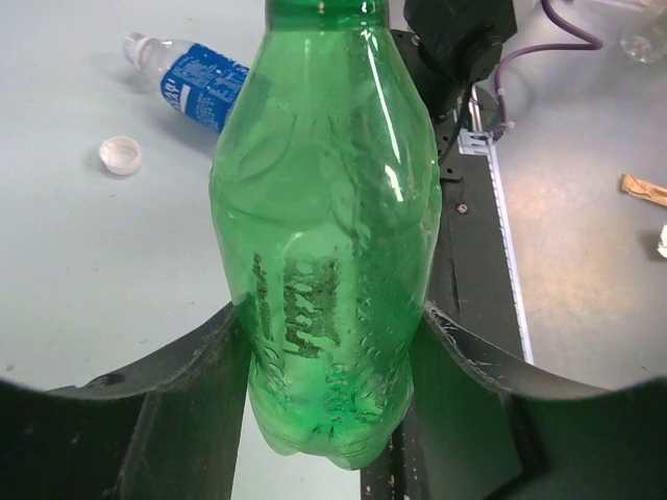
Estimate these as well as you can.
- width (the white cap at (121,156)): 3.1 cm
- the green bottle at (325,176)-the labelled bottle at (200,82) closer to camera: the green bottle
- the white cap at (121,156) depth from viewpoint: 34.5 cm
